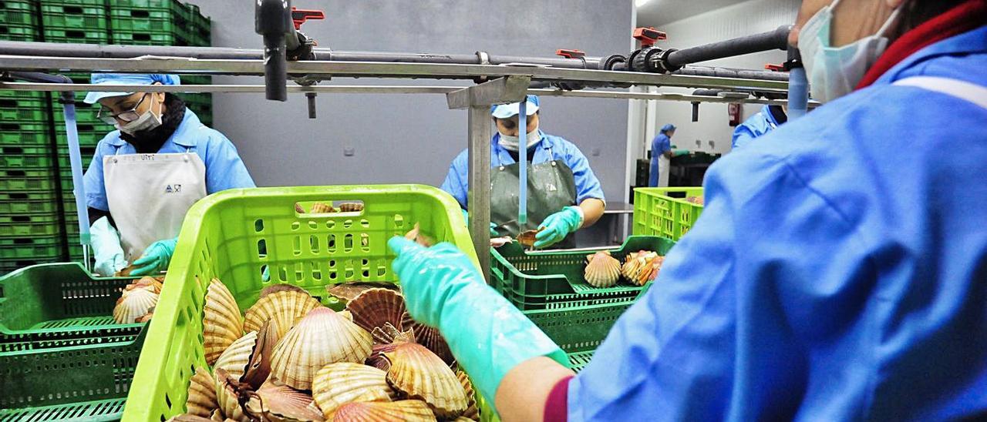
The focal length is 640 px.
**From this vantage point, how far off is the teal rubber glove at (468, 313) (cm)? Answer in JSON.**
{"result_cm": 84.5}

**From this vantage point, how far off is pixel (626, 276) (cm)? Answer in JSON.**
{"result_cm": 170.9}

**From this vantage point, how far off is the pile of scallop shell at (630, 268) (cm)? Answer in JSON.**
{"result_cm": 171.3}

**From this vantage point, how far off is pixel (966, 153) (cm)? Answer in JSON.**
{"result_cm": 57.8}

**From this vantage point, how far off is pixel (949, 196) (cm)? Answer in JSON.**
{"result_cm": 58.2}

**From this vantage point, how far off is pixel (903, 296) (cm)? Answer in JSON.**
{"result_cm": 58.1}

